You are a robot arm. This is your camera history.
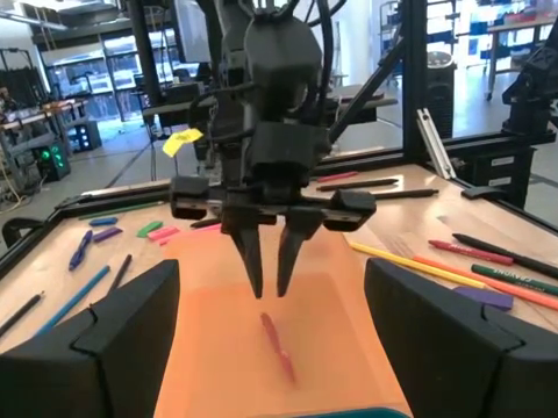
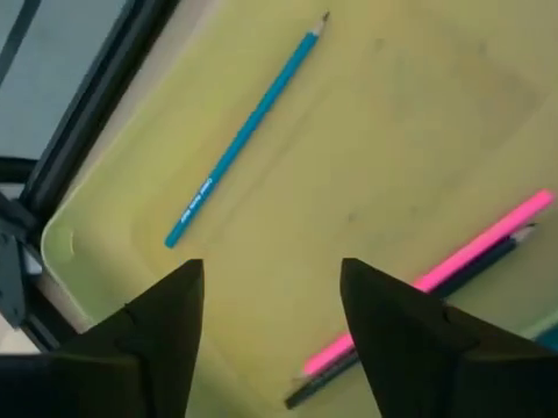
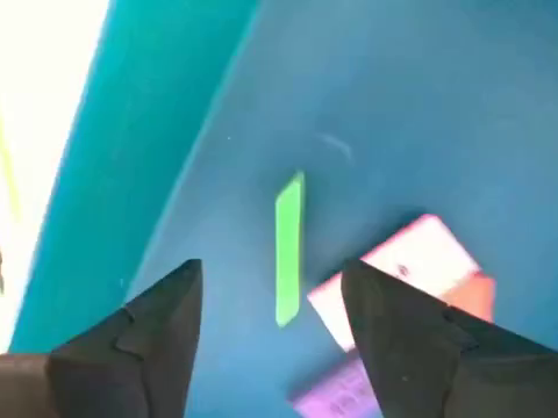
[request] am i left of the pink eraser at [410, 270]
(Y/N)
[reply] Y
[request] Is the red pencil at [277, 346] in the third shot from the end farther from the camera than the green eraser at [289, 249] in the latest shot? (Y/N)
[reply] Y
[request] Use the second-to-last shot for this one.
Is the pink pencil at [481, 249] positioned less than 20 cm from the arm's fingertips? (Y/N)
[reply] Y
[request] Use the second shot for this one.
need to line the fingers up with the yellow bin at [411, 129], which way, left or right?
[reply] right
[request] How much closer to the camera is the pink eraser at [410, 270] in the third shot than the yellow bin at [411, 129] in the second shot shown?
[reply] 9 cm
